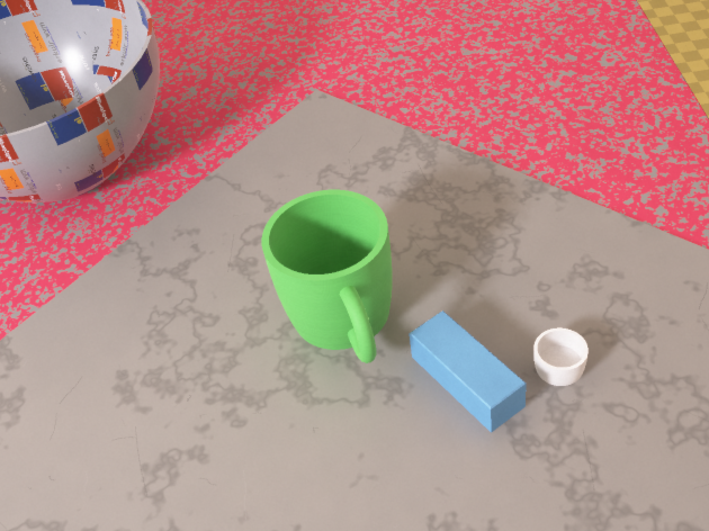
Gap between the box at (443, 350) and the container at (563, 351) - 20 millimetres
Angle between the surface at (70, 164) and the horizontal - 70 deg
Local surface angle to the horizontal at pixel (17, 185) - 66 deg
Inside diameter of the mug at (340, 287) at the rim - 67 millimetres
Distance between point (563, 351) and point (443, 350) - 75 millimetres
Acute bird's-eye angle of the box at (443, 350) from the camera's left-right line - 54 deg
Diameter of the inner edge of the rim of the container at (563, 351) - 27 millimetres
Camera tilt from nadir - 44 deg
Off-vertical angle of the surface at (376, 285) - 2 deg
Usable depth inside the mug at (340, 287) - 71 millimetres
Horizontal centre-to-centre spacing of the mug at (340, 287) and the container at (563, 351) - 145 millimetres
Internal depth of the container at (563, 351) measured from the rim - 14 millimetres
